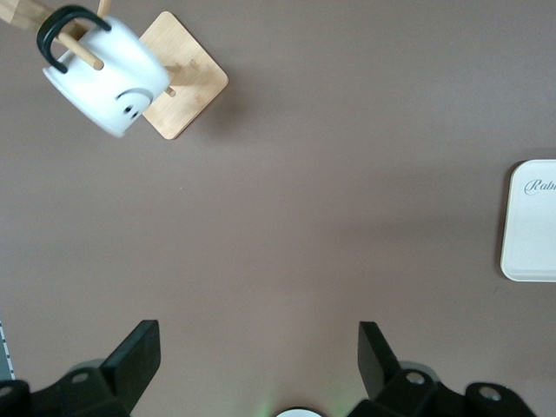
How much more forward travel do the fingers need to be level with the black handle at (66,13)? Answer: Approximately 15.1cm.
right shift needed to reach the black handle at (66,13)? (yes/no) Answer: No.
